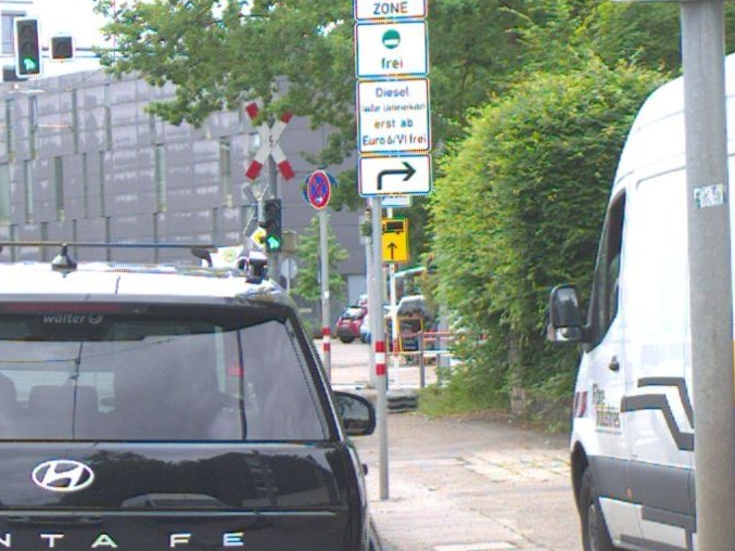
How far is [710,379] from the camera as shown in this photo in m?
16.9

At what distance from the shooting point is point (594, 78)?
4533 cm

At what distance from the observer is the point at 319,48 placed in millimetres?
53486

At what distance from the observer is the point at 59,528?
9.81 m

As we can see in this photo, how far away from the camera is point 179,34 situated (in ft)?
182

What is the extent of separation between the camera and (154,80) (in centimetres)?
5518

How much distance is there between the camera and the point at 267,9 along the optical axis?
52.7 metres

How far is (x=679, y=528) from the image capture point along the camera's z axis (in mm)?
18042

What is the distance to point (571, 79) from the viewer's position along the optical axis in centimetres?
4570
